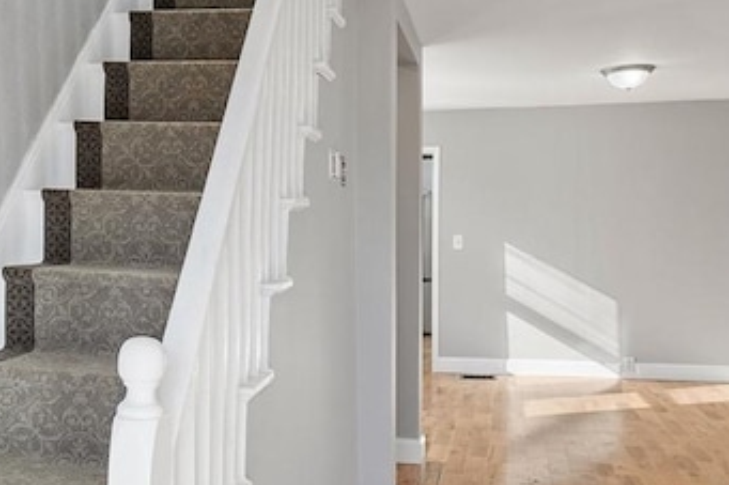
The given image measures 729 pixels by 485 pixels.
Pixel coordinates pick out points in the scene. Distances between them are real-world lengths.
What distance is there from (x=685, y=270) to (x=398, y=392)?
361cm

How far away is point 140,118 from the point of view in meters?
2.89

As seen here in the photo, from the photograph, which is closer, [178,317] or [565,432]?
[178,317]

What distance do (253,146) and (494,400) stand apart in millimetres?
4615

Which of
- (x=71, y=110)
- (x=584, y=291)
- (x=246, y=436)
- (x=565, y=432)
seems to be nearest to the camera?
(x=246, y=436)

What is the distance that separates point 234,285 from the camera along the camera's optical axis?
1.75m

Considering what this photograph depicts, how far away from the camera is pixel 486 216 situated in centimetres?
728

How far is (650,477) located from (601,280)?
2.99 metres

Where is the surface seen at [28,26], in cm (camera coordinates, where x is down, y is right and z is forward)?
(-66, -102, 250)

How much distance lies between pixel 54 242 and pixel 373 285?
1.37 meters

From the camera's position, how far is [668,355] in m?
7.00

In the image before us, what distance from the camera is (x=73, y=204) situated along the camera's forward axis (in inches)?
98.2

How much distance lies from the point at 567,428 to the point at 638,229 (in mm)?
2342

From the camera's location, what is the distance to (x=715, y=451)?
4812 mm

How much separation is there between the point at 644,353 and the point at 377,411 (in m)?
4.24

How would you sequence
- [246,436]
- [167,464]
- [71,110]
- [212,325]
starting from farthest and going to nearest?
1. [71,110]
2. [246,436]
3. [212,325]
4. [167,464]

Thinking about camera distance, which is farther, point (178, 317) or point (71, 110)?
point (71, 110)

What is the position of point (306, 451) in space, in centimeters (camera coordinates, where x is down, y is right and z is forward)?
(63, -18, 252)

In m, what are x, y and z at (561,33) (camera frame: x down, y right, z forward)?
(-1.10, 1.03, 4.50)

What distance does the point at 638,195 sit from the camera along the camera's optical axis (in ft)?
23.1

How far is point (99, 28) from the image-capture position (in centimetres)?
297

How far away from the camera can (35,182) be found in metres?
2.51

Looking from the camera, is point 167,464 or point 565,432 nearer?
point 167,464
